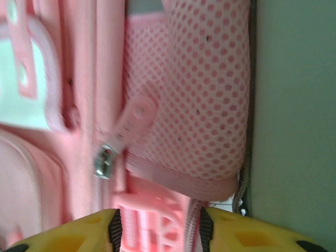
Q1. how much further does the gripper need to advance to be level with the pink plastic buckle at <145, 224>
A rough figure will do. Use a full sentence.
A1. Looking down the gripper's axis, the fingertips are behind the pink plastic buckle at <145, 224> by 0.01m.

